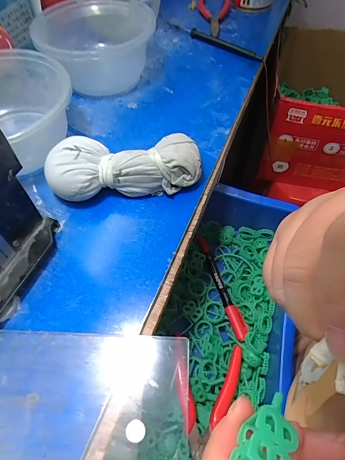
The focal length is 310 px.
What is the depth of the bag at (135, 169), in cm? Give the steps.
Edge pixels: (43, 170), (202, 165)
Physical size across the line of sight ≈ 14.4 cm
Size in pixels = √((202 - 43)² + (170 - 165)²) = 159 px
Depth = focal length × physical size / size in pixels = 310 × 14.4 / 159 = 28.1 cm
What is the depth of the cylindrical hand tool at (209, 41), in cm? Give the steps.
Edge pixels: (167, 22), (262, 60)
Physical size across the line of sight ≈ 14.5 cm
Size in pixels = √((262 - 167)² + (60 - 22)²) = 102 px
Depth = focal length × physical size / size in pixels = 310 × 14.5 / 102 = 44.1 cm
